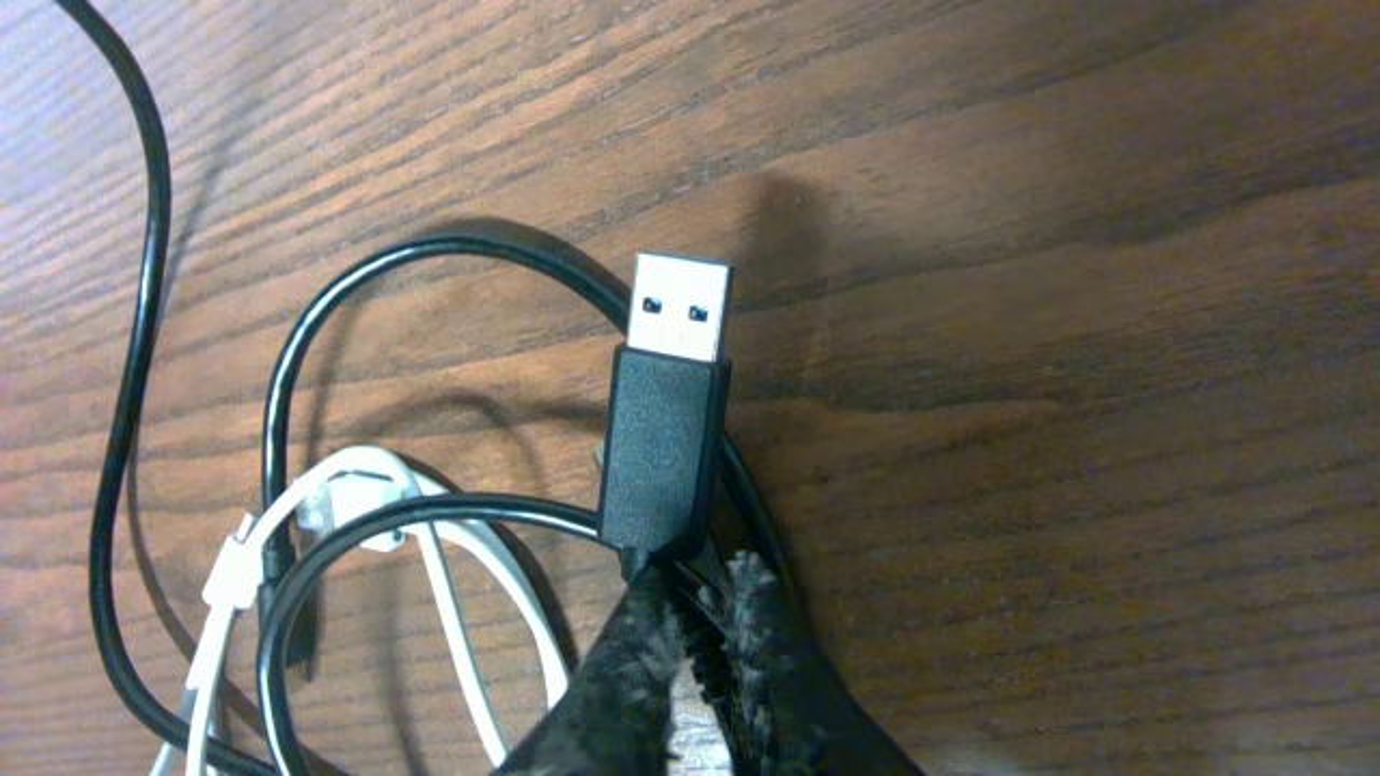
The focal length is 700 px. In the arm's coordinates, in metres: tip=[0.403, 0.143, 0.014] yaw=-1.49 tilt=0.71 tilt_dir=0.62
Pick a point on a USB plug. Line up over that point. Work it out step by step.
USB plug: at (669, 397)
Where the gripper would land: (735, 618)
Offset right in the picture ~ 0.003 m
Offset up in the picture ~ 0.032 m
Picture right, in the arm's axes = (cos(yaw), sin(yaw)) = (cos(-1.49), sin(-1.49)) = (0.081, -0.997)
Picture up, in the arm's axes = (-sin(yaw), cos(yaw)) = (0.997, 0.081)
Move = offset right * picture right + offset up * picture up = 0.003 * (0.081, -0.997) + 0.032 * (0.997, 0.081) = (0.032, 0.000) m
New position = tip + move = (0.403, 0.143) + (0.032, 0.000) = (0.435, 0.143) m
Distance to move = sqrt(0.032**2 + 0.000**2) = 0.032 m
Already lined up (within 0.02 m)? 0.032 >= 0.02, so no
